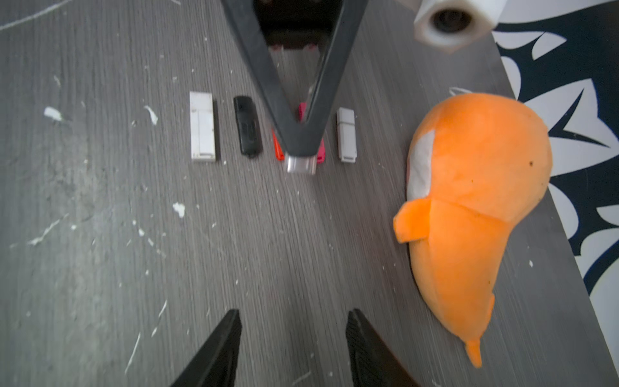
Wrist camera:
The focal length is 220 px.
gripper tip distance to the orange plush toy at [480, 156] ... 176 mm
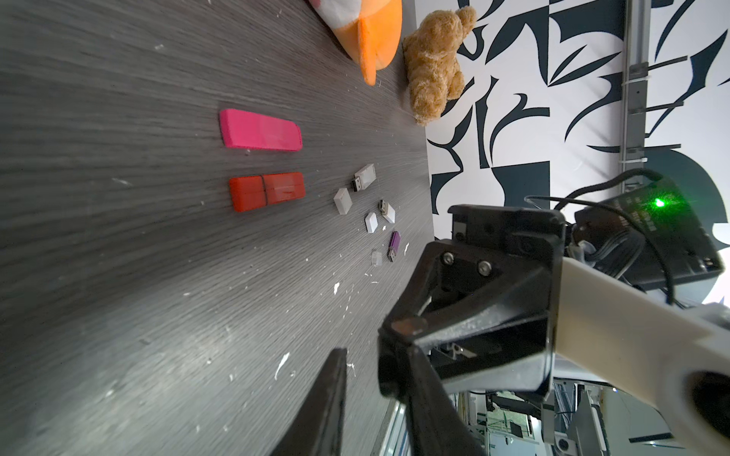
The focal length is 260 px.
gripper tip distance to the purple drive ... 280 mm
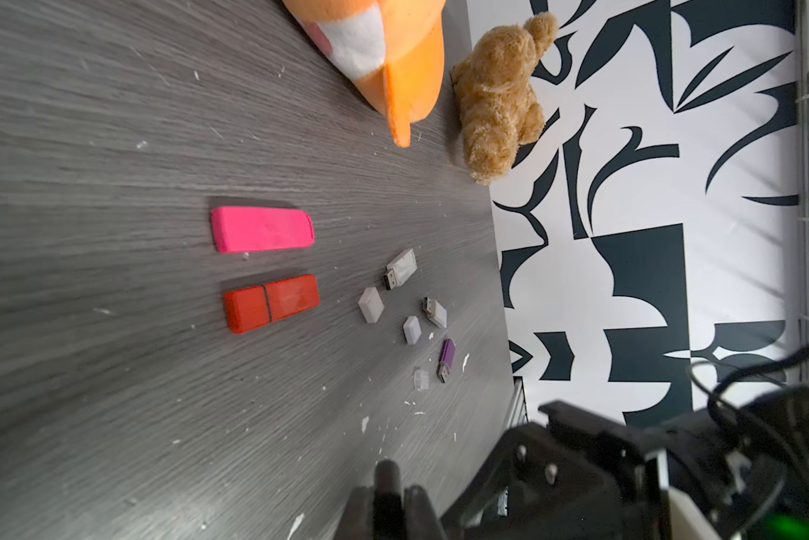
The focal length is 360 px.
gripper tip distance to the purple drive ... 304 mm
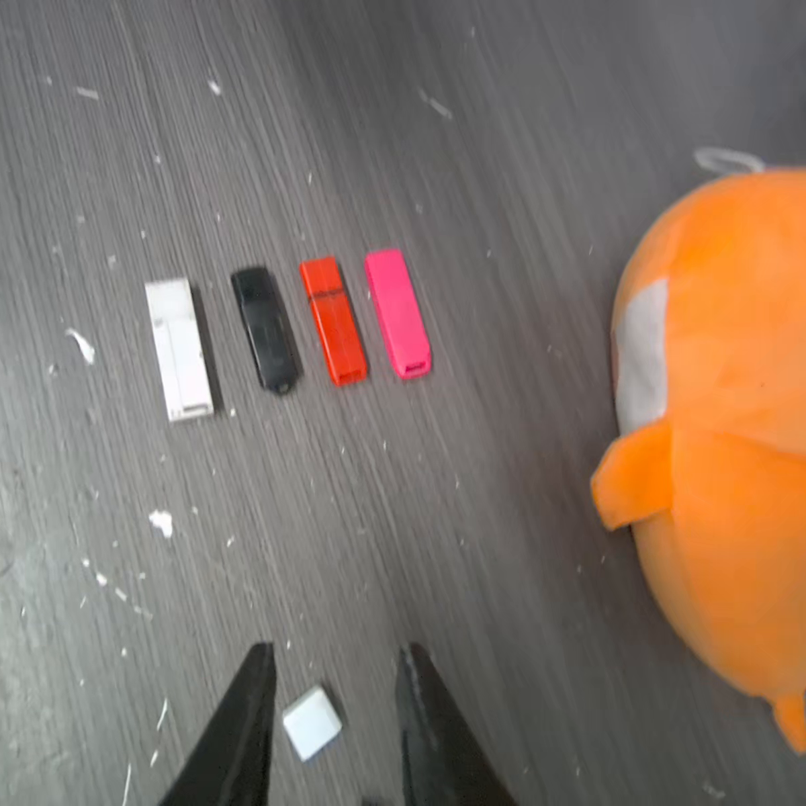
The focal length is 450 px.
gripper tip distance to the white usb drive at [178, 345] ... 138 mm
